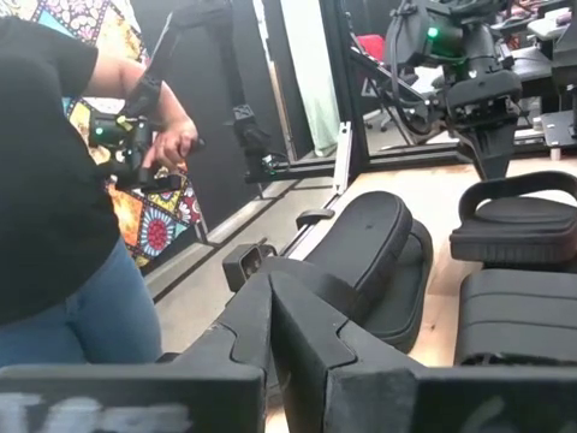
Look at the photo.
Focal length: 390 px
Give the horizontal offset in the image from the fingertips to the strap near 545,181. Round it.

Right 30 cm.

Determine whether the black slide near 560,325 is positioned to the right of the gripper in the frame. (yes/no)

Yes.

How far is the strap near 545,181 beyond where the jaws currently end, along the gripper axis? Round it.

28 cm.

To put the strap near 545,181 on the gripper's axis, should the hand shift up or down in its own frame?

Down.

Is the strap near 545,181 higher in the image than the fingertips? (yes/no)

Yes.

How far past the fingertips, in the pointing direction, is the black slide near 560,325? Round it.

10 cm.

